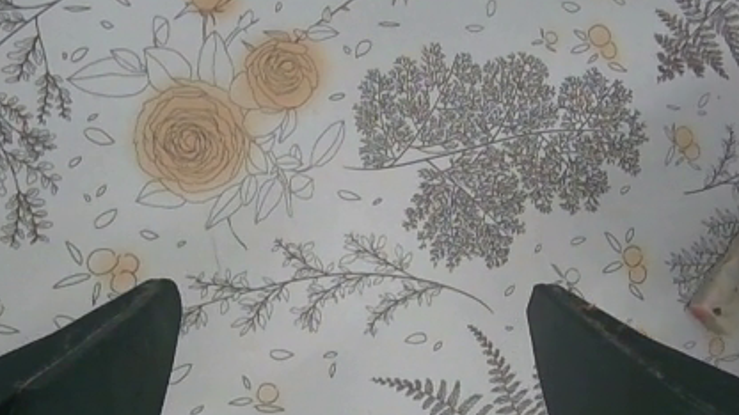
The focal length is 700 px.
(1) In which direction and by how much should the end effector translate sideways to align with the long tan eraser at pixel (722, 304)?
(A) 0.155 m left (B) 0.155 m right
Solution: (B) 0.155 m right
(2) Tell me how much farther the gripper must advance to line up with the long tan eraser at pixel (722, 304).
(A) 0.636 m (B) 0.316 m (C) 0.078 m (D) 0.157 m
Solution: (C) 0.078 m
